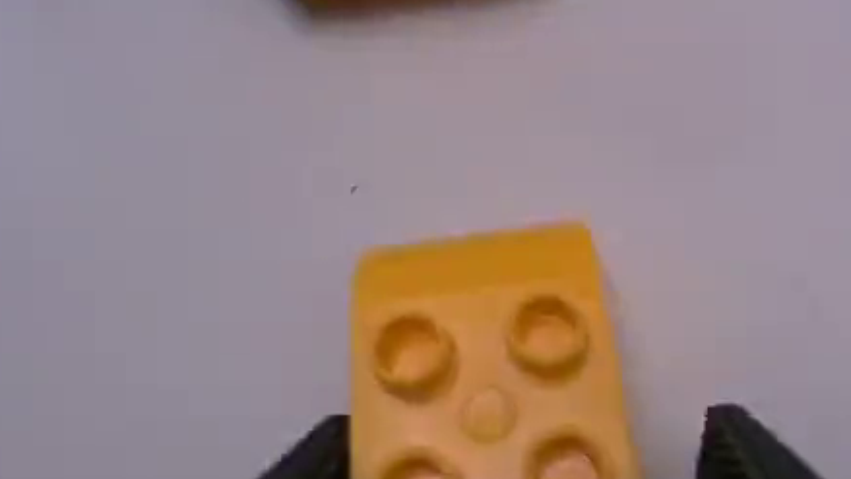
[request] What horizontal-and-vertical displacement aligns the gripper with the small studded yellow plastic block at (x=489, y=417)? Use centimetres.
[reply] 0.5 centimeters to the left, 1.2 centimeters up
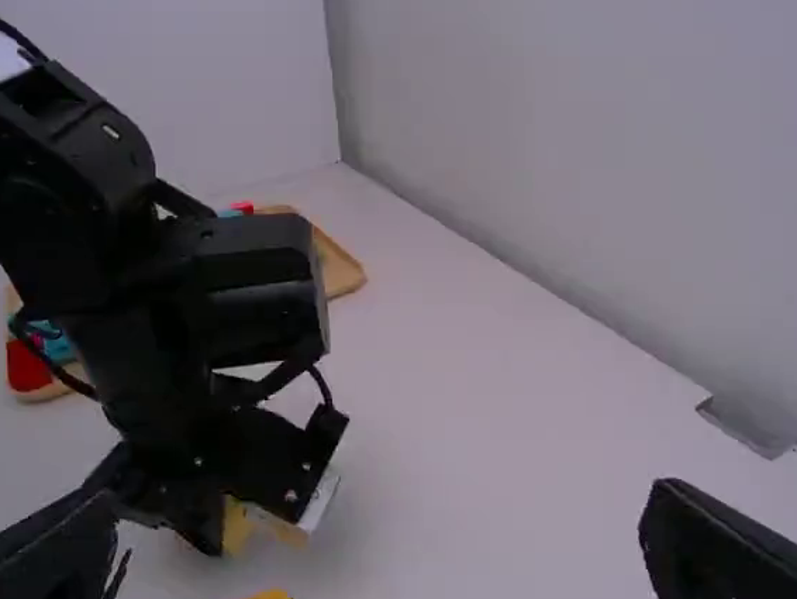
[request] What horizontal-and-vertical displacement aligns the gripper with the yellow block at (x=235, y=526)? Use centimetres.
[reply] 9.7 centimeters to the left, 21.5 centimeters down
